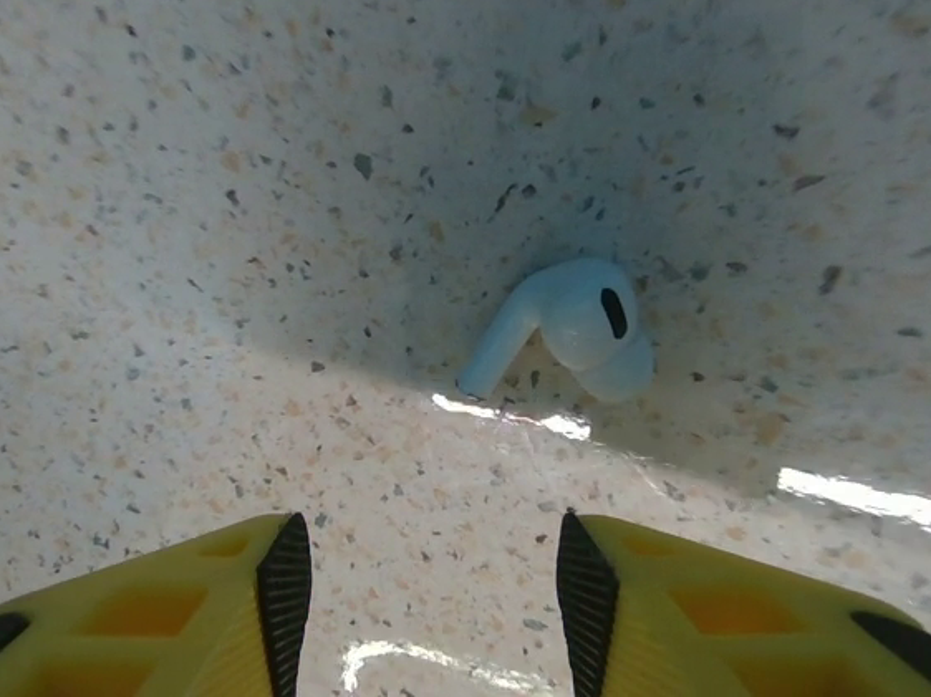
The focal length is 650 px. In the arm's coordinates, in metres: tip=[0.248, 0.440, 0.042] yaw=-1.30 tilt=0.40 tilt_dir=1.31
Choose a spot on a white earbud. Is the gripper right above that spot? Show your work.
White earbud: pixel (580, 300)
Going straight down, the gripper lands at: (483, 461)
Offset right in the picture ~ 0.018 m
Offset up in the picture ~ 0.034 m
Picture right, in the arm's axes = (cos(yaw), sin(yaw)) = (cos(-1.30), sin(-1.30)) = (0.267, -0.964)
Picture up, in the arm's axes = (-sin(yaw), cos(yaw)) = (0.964, 0.267)
Move = offset right * picture right + offset up * picture up = 0.018 * (0.267, -0.964) + 0.034 * (0.964, 0.267) = (0.038, -0.008) m
Target = tip + move = (0.248, 0.440) + (0.038, -0.008) = (0.286, 0.432) m
Length of the move = sqrt(0.038**2 + (-0.008)**2) = 0.039 m
Lined up (within 0.02 m)? 0.039 >= 0.02, so no
